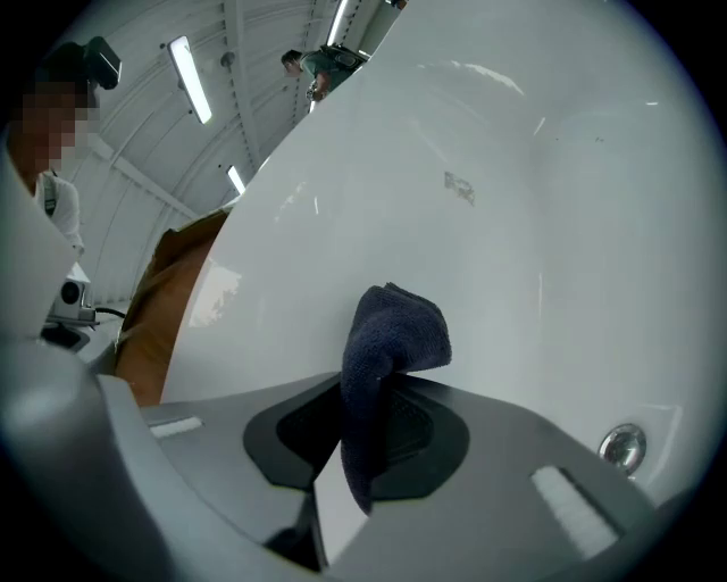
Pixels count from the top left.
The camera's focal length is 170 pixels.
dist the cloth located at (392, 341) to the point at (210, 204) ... 178 in
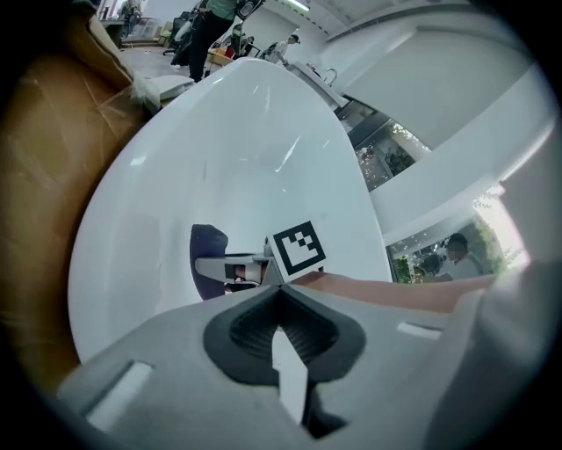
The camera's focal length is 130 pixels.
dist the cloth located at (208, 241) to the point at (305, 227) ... 6 in
